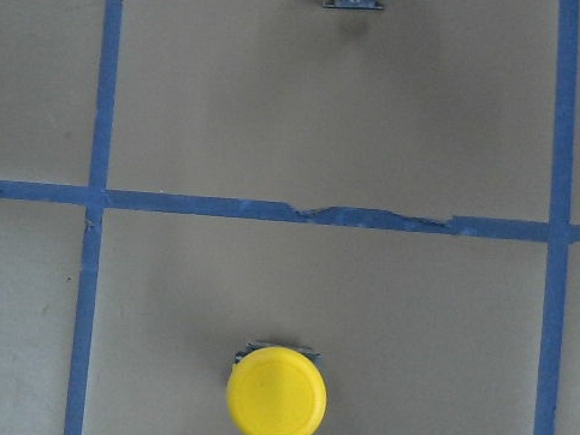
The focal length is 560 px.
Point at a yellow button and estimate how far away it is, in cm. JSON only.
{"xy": [277, 393], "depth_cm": 24.9}
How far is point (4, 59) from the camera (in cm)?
31.1
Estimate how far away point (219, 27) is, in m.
0.297
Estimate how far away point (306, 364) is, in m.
0.250
